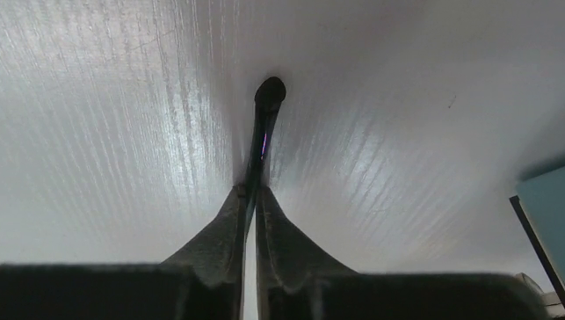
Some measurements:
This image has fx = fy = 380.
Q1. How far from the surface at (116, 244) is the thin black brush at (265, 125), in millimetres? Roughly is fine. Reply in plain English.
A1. About 111mm apart.

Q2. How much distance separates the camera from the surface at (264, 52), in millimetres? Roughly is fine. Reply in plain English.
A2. It's about 96mm away.

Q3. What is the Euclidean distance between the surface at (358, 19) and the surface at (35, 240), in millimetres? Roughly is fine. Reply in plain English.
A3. That's roughly 171mm.

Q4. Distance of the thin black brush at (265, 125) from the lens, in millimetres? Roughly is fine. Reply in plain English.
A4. 115mm or so.

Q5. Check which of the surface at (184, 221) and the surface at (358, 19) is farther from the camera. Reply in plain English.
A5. The surface at (184, 221) is deeper.

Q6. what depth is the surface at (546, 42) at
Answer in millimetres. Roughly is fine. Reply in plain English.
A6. I'd estimate 103mm.

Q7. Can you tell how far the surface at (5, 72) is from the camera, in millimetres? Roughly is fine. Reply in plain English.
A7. Somewhere near 93mm.

